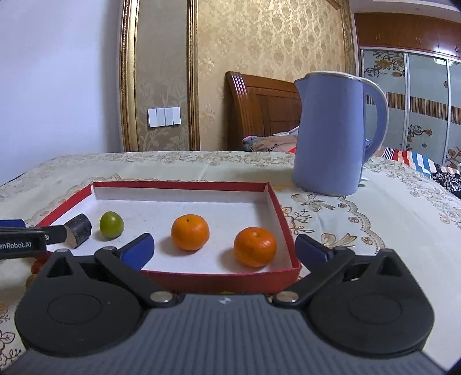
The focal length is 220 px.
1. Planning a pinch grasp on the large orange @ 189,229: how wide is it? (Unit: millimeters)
roughly 42 mm
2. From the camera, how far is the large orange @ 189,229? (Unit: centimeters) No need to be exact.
roughly 22 cm
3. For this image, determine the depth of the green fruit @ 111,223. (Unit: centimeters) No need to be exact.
roughly 24 cm
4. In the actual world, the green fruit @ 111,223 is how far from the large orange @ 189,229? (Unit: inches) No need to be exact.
roughly 4 in
